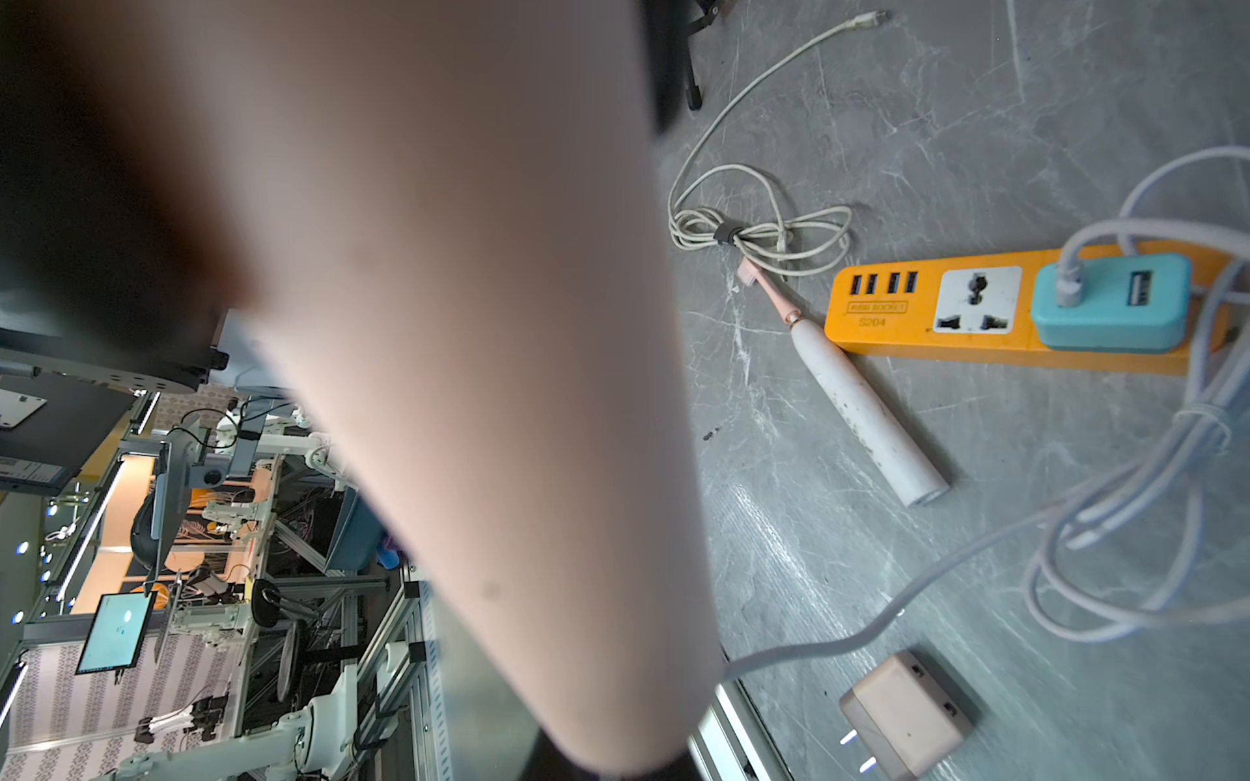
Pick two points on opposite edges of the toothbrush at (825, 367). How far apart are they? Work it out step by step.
True span: about 21.9 cm
Opposite edges: (741, 262), (930, 500)
Span in the image = sqrt((930 - 741)^2 + (500 - 262)^2) = 304 px
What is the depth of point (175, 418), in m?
0.679
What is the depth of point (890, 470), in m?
0.261
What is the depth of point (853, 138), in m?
0.342
